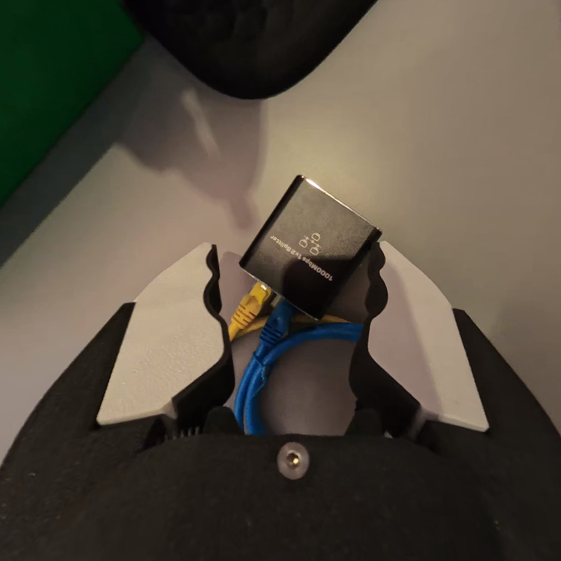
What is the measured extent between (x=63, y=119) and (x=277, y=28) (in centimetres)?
13.1

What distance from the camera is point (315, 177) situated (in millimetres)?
157

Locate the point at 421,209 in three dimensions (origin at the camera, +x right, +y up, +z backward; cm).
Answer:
(8.0, 4.0, -15.1)

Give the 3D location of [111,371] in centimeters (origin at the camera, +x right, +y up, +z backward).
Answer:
(-4.0, -2.1, -7.2)

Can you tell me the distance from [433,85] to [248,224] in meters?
0.127

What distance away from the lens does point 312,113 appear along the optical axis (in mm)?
152

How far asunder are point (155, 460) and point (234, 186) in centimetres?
14.2

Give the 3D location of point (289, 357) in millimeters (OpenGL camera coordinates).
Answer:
(7, -46, -175)

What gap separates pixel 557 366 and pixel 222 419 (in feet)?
0.634

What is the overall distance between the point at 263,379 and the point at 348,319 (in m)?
0.060

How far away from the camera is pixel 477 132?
141 millimetres

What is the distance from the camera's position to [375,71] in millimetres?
143

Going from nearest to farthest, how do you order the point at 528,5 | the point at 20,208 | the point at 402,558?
the point at 402,558, the point at 528,5, the point at 20,208

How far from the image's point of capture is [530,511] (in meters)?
0.047

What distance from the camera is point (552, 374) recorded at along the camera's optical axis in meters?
0.154

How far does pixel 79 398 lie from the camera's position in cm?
6.7

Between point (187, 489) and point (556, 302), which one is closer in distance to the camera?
point (187, 489)

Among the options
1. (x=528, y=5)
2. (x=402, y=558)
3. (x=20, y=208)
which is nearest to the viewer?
(x=402, y=558)

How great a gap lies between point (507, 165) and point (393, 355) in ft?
0.464

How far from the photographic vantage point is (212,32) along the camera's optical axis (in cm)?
13.5

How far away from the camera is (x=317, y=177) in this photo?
15.7 cm

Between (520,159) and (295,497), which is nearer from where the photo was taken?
(295,497)

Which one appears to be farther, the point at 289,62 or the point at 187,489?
the point at 289,62
